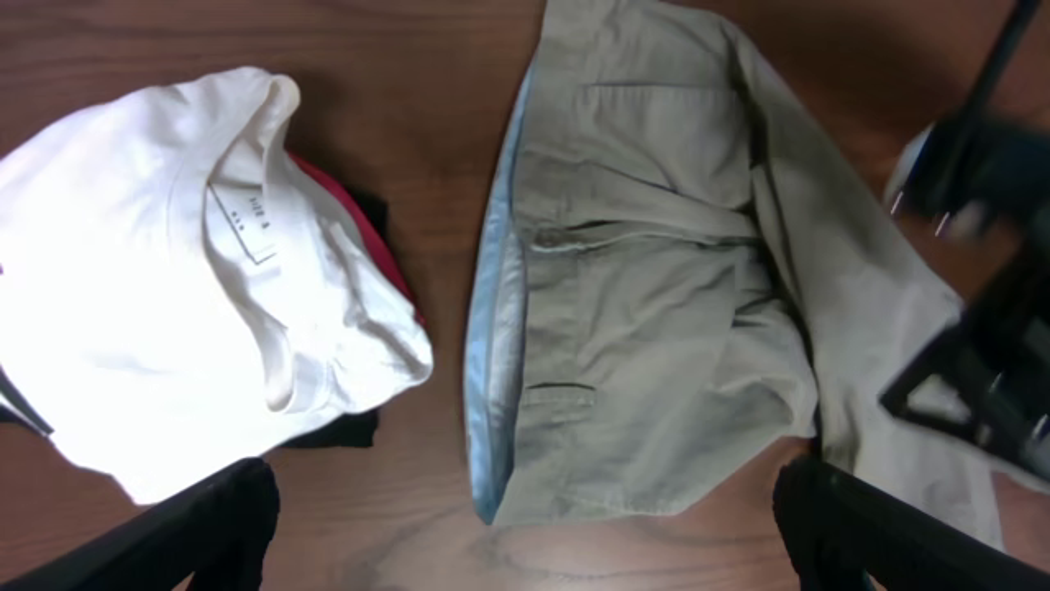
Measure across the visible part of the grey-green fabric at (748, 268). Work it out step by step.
Physical span ≈ 31.2 cm
Opposite edges: (525, 259), (936, 277)
Span in the image = √((936 - 525)² + (277 - 259)²) = 411 px
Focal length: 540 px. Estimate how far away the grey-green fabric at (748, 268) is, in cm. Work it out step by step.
Depth = focal length · physical span / span in the image = 540 · 31.2 / 411 = 41.0 cm
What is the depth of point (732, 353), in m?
0.422
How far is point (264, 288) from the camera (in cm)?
28.1
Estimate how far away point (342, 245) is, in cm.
30.6
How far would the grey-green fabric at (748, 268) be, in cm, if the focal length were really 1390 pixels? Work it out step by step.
Depth = focal length · physical span / span in the image = 1390 · 31.2 / 411 = 105.5 cm
